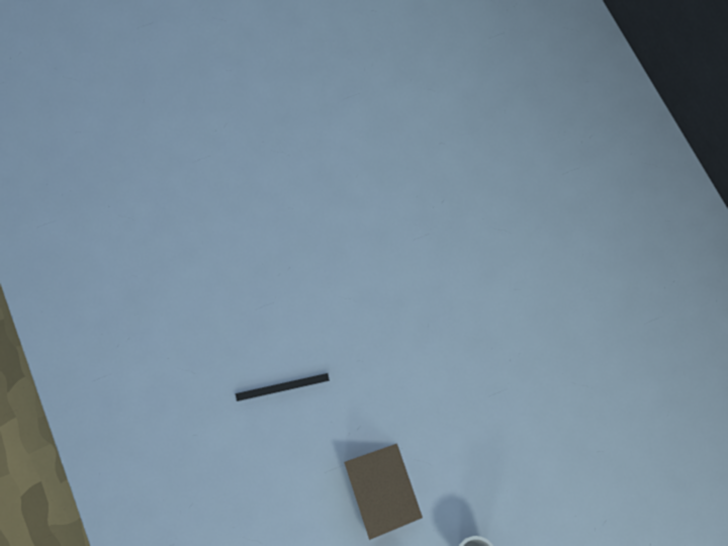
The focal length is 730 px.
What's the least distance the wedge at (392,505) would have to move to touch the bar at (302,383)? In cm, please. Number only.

11

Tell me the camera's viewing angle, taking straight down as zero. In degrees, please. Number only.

14

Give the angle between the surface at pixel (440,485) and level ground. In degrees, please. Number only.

0

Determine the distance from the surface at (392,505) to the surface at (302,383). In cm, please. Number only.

20

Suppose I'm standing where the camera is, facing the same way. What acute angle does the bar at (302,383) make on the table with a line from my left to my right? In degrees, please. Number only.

12

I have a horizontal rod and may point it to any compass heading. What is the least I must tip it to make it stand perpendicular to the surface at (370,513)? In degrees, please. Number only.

66

